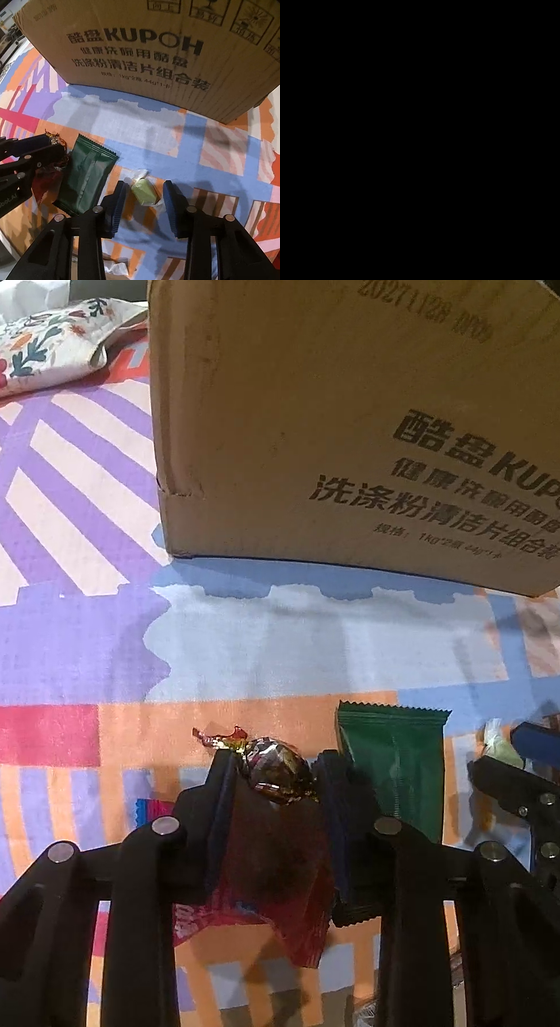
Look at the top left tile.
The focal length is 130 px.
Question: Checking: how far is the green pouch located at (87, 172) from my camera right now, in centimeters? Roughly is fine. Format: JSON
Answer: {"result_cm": 13}

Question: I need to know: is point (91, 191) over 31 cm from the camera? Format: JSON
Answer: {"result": false}

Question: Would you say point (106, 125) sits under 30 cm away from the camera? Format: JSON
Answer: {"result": true}

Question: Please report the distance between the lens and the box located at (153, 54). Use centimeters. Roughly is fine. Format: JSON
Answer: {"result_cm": 8}

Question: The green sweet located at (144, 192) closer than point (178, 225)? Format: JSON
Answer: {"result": false}

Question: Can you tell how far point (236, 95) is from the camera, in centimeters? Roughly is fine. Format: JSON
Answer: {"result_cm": 8}

